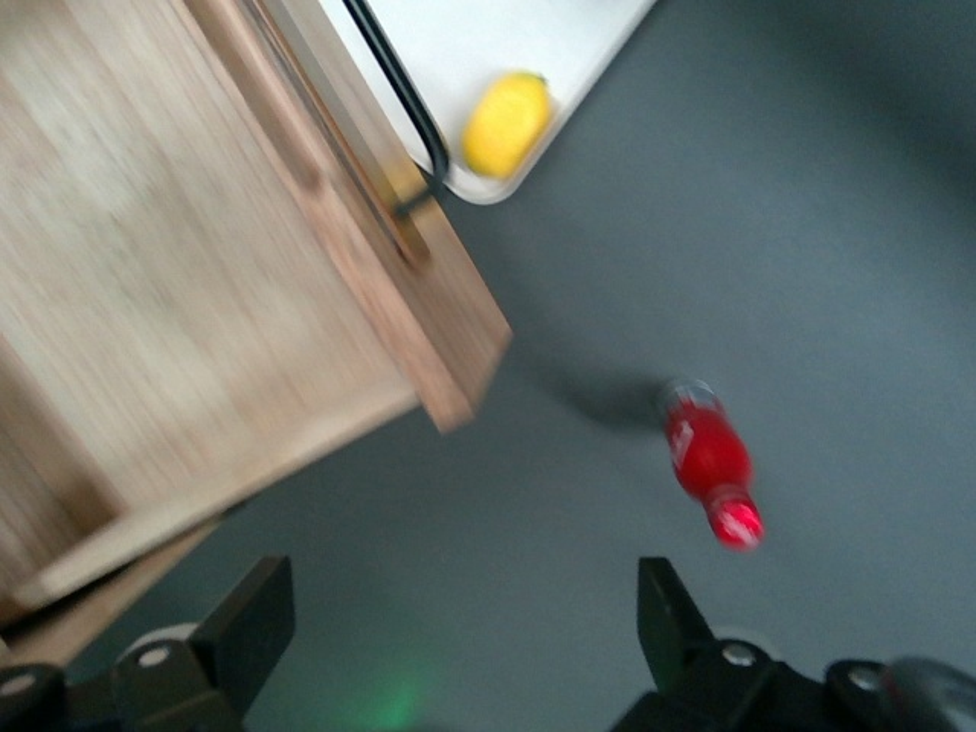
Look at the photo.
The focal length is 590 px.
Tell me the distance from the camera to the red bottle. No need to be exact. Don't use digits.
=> Three hundred ninety-six millimetres.
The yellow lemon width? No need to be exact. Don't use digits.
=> Fifty-two millimetres.
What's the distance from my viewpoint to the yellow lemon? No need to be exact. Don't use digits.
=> Four hundred twenty-one millimetres.
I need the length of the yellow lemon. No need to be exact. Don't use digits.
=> Eighty-one millimetres.
